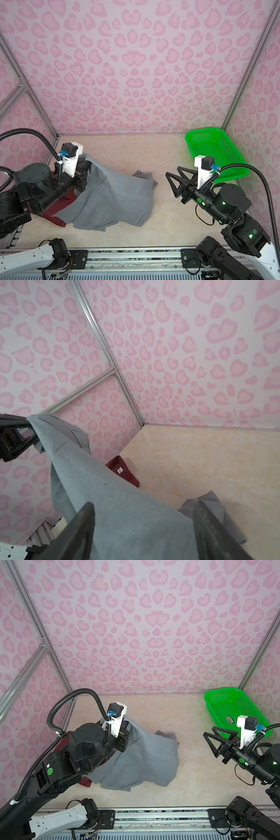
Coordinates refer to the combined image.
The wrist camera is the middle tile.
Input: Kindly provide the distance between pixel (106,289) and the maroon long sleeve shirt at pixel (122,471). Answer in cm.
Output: 78.8 cm.
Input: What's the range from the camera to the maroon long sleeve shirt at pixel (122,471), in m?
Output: 0.731 m.
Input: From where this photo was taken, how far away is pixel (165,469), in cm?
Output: 65.7 cm.
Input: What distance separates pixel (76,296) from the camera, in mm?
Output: 803 mm.
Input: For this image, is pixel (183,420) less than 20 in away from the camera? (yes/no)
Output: No.
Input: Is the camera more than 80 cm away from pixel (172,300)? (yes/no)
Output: No.
